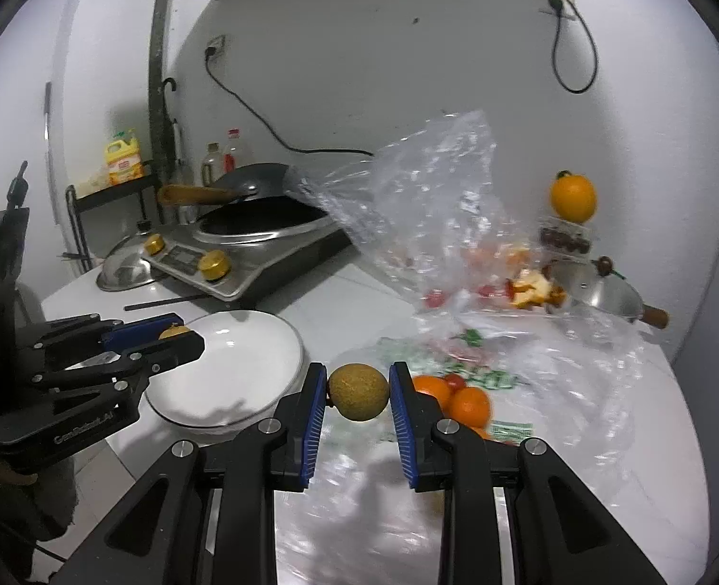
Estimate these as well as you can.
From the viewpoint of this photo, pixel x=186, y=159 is 0.901 m away.
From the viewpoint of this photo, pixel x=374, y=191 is 0.374 m away.
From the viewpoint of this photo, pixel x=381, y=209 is 0.383 m away.
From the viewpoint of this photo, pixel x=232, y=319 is 0.342 m away.
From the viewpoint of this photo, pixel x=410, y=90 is 0.543 m away.
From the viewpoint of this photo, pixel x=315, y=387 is 0.100 m away.
